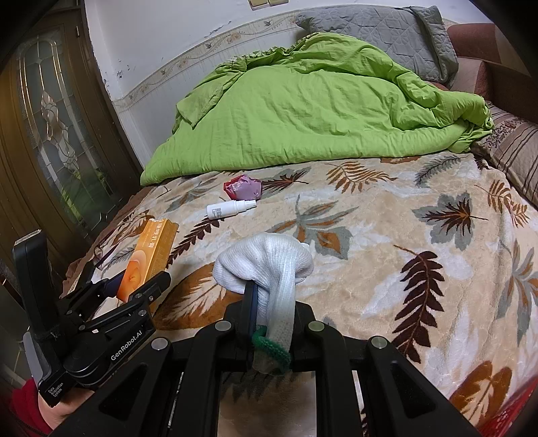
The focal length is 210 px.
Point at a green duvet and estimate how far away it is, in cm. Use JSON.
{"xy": [313, 111], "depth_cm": 51.1}
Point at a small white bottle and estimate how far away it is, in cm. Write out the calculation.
Pixel: (229, 209)
Endpoints: (206, 213), (256, 203)
Span in pixels = sqrt((256 - 206)**2 + (213 - 203)**2) = 51 px
Physical span ~ 10.1 cm
Depth = focal length * physical span / span in pixels = 210 * 10.1 / 51 = 41.6 cm
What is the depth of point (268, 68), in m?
0.603
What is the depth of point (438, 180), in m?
0.303
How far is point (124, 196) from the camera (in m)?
0.998
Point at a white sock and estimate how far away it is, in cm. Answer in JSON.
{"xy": [266, 266], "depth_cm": 11.8}
